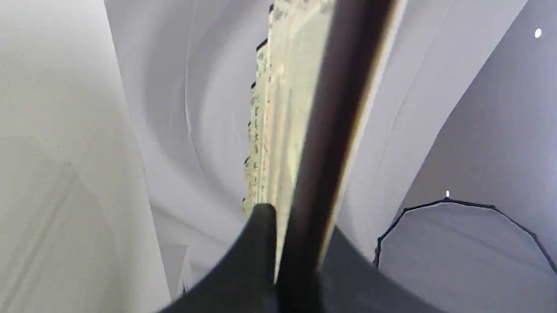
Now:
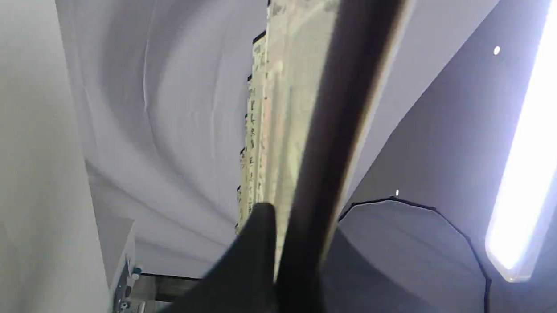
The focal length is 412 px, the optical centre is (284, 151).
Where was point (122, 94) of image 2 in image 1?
[167, 123]
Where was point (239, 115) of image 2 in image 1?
hidden
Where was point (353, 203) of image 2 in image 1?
[405, 209]
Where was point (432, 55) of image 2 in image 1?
[474, 47]
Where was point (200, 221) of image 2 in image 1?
hidden
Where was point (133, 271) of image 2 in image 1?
hidden
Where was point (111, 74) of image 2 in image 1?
[155, 105]
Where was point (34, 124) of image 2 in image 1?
[104, 159]
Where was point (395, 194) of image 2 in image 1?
[447, 195]
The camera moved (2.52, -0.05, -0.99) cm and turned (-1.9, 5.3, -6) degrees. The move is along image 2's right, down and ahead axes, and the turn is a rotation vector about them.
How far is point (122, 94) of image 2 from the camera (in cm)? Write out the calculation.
Match in image 1: (167, 123)
Lens distortion: small
With the camera's turn undone = (167, 123) rotated by (1.9, -5.3, 6) degrees = (129, 94)
Shift in x = 129 - 122 = 7 px, too small to triangulate
Estimated depth ~ 146.9 cm
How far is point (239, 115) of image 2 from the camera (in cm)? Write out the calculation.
Match in image 1: hidden, so can't triangulate
Estimated depth ~ 161.1 cm
